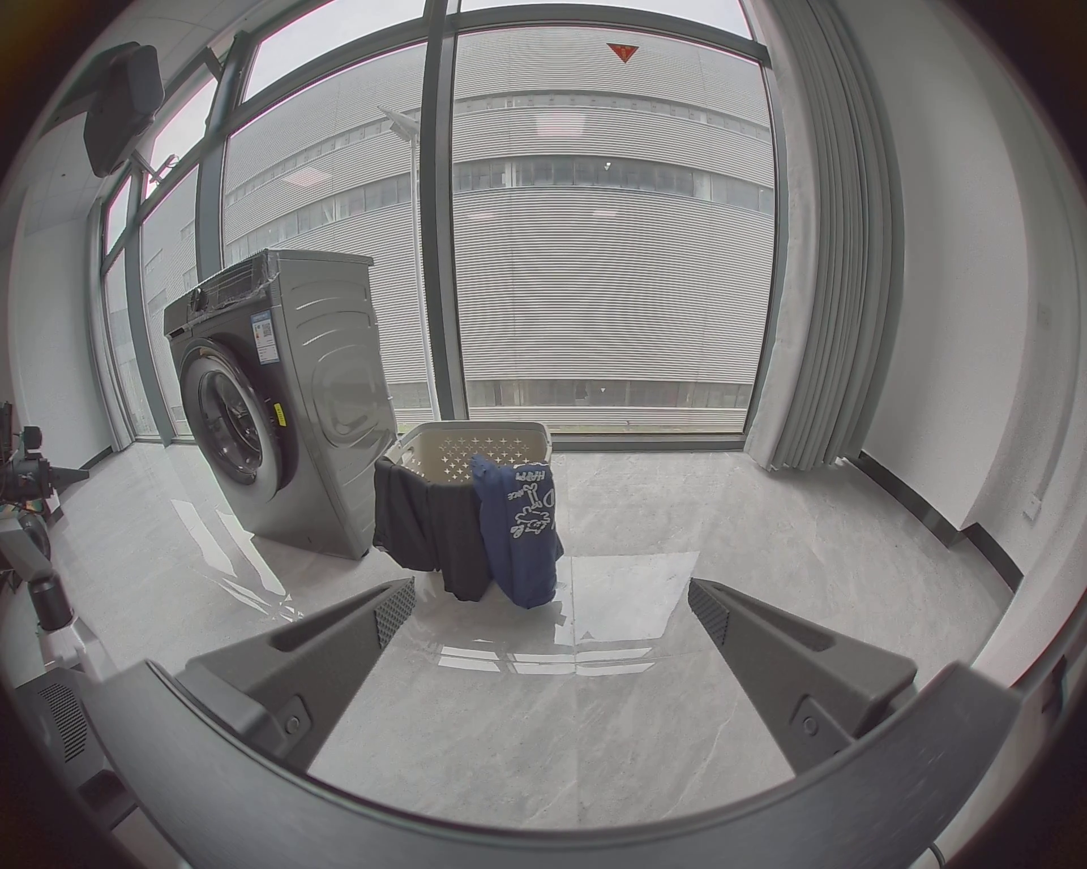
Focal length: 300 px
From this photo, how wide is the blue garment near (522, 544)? 15.0 centimeters
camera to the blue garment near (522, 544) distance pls 57.0 centimeters
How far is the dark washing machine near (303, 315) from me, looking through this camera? 52.1 centimeters
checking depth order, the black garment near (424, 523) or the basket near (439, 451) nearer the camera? The black garment
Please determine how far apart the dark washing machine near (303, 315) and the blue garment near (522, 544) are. 69.8 centimeters
